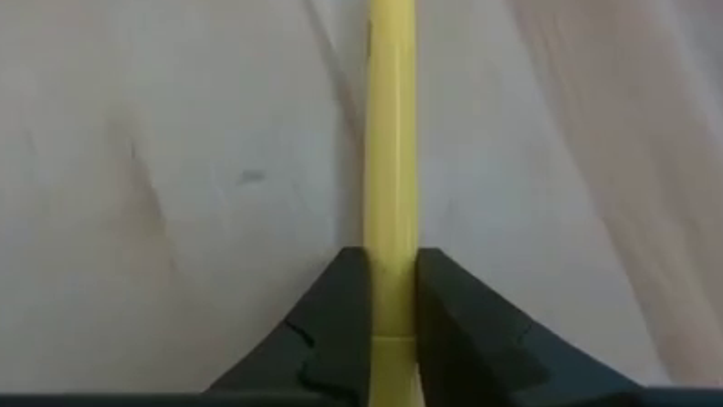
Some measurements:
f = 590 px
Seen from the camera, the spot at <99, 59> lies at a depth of 11.2 centimeters.
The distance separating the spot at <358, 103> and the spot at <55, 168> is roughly 6.0 centimeters.
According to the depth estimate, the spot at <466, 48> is 13.1 centimeters from the camera.
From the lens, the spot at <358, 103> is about 12.3 centimeters away.
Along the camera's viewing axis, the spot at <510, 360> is 6.7 centimeters out.
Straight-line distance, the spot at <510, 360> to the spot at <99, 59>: 9.3 centimeters.
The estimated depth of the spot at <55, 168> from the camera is 10.7 centimeters.
